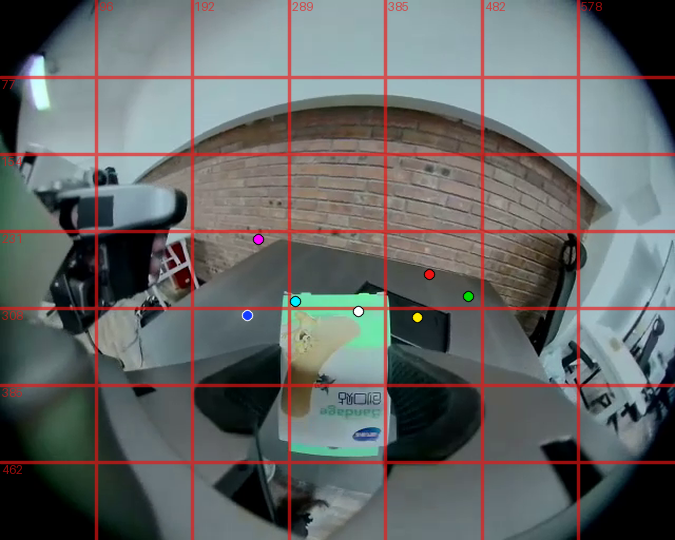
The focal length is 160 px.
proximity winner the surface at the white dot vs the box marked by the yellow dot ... surface at the white dot
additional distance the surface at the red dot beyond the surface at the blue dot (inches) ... 10.2
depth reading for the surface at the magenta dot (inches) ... 39.4
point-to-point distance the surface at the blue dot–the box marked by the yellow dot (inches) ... 17.6
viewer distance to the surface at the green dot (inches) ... 20.9
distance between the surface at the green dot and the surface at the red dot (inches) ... 7.7
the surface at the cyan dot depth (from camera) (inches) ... 3.9
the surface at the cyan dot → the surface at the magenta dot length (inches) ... 41.2
